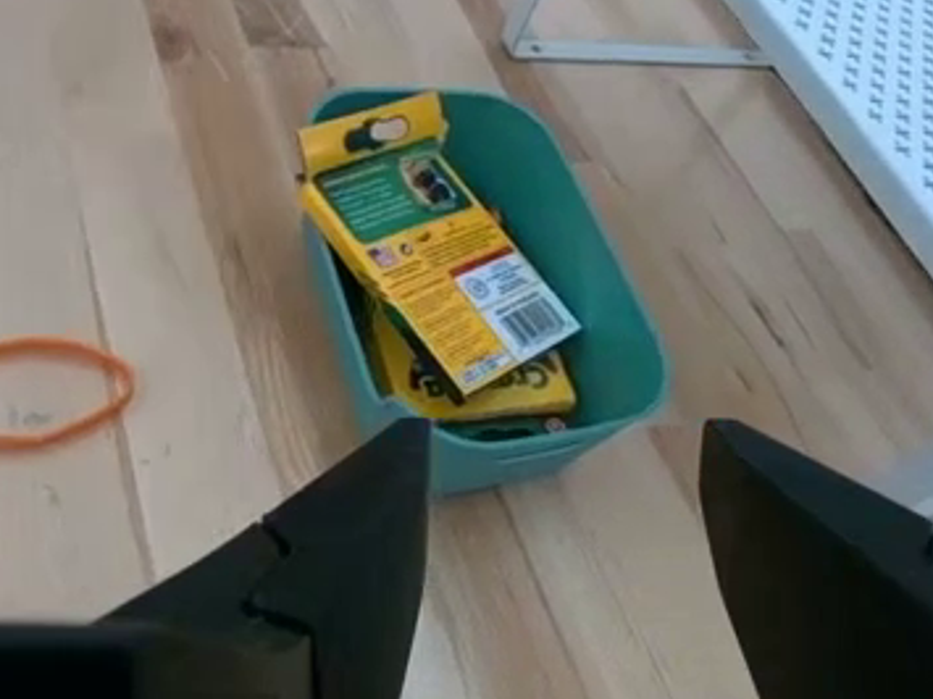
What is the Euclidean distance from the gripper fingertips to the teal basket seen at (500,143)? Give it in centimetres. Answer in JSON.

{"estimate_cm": 26.7}

